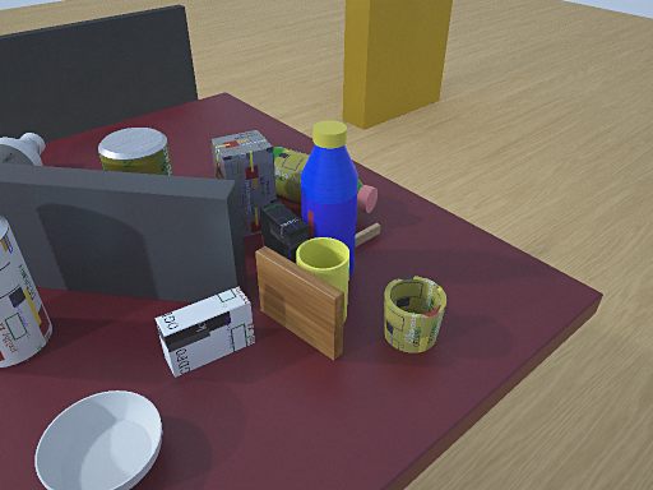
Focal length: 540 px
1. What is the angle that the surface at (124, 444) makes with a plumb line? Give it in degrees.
90
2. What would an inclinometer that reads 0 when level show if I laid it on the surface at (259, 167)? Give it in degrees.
90
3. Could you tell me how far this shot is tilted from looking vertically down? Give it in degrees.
53
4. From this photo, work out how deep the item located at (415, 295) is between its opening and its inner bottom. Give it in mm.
39
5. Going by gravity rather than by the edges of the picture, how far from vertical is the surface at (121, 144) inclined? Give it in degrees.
90
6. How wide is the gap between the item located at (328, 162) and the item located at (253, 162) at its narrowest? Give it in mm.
62
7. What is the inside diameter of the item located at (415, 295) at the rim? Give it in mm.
44
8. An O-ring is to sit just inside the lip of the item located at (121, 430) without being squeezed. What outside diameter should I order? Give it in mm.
81
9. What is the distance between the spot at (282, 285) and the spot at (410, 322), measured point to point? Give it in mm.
113
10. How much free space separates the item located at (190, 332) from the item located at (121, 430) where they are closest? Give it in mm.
40
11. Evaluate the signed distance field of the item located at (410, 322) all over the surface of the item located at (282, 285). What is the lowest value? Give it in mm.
41
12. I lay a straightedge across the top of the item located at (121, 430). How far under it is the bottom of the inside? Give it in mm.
21
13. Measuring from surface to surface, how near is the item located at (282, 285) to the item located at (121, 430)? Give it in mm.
138
